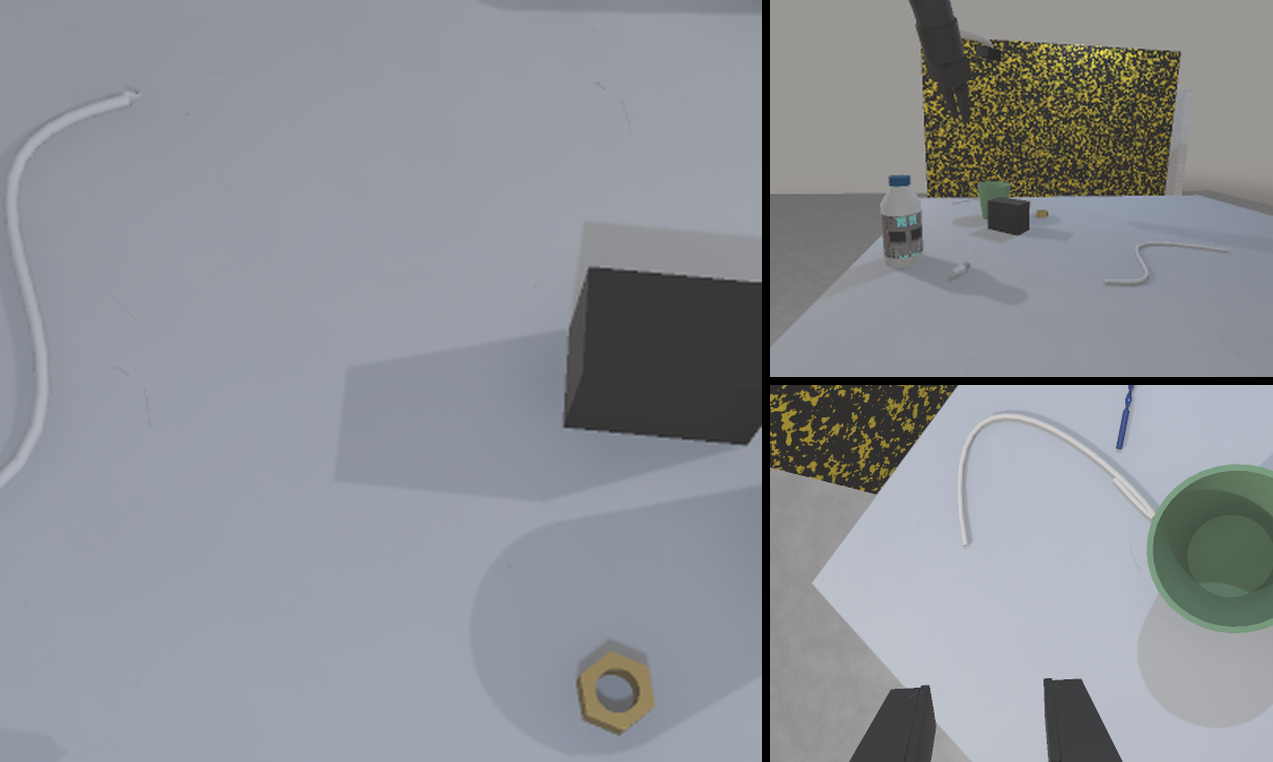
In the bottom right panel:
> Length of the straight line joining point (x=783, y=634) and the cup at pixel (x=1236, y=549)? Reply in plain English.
The direct distance between point (x=783, y=634) and the cup at pixel (x=1236, y=549) works out to 55.6 inches.
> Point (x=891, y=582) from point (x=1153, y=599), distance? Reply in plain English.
A straight line from point (x=891, y=582) to point (x=1153, y=599) would be 7.6 inches long.
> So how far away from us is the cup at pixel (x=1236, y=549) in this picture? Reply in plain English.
Relative to the camera, the cup at pixel (x=1236, y=549) sits at a depth of 12.6 inches.
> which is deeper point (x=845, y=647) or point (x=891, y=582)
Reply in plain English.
Of the pair point (x=845, y=647) and point (x=891, y=582), the one farther out is point (x=845, y=647).
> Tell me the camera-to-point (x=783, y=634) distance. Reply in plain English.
Seen from the camera, point (x=783, y=634) lies at a depth of 58.6 inches.
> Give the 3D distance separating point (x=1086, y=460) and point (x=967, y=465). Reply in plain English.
Taking depth into account, point (x=1086, y=460) and point (x=967, y=465) are 3.4 inches apart.
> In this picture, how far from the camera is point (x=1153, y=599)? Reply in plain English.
In camera coordinates, point (x=1153, y=599) has a depth of 13.4 inches.
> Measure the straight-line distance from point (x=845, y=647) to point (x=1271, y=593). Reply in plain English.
The estimated distance from point (x=1271, y=593) to point (x=845, y=647) is 50.7 inches.
